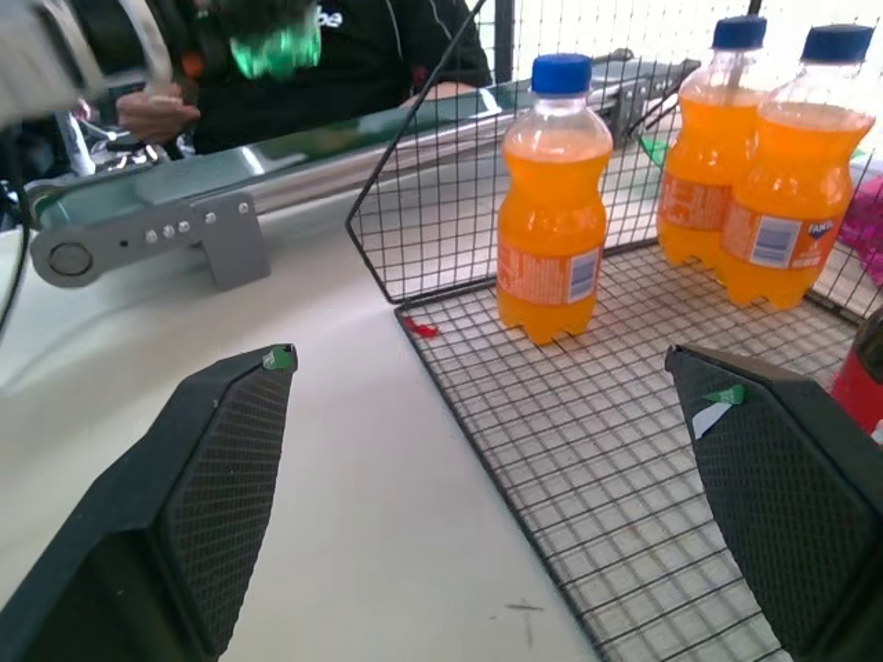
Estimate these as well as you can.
width of the orange bottle?
Approximately 5.4 centimeters.
i need the depth for the orange bottle
It's roughly 29.2 centimeters from the lens.
What's the span of the orange bottle along its longest direction?
Around 16.2 centimeters long.
